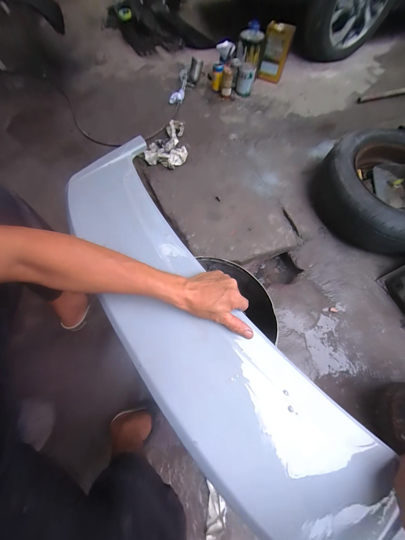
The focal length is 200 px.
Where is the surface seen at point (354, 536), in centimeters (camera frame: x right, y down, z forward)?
(19.3, 33.7, 25.1)

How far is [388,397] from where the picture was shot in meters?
0.626

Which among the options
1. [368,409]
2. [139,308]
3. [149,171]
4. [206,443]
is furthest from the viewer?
[149,171]

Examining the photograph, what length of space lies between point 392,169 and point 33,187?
202.5 centimetres

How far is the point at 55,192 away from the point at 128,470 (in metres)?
1.496

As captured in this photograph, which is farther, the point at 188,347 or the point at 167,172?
the point at 167,172

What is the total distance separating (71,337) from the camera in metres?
0.767

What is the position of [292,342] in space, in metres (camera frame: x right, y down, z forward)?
(0.337, 0.271, 0.745)

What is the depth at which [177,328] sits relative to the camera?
0.351 metres

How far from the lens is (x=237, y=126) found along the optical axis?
1.119 m

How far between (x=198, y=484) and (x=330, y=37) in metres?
2.533

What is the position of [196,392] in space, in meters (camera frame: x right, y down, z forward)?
(-0.009, 0.194, 0.315)

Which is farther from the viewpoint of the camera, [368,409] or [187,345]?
[368,409]

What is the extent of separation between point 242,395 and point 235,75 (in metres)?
1.664

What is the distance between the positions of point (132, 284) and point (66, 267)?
92 millimetres

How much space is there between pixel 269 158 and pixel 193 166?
15.88 inches

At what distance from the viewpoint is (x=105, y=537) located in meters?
0.238

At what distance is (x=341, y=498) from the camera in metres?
0.265

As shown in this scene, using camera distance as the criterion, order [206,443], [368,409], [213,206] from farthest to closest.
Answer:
[213,206]
[368,409]
[206,443]

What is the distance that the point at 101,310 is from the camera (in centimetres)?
73.3

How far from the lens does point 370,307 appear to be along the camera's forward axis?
80.2cm

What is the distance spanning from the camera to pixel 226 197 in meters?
0.945

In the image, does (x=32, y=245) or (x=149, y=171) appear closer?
(x=32, y=245)
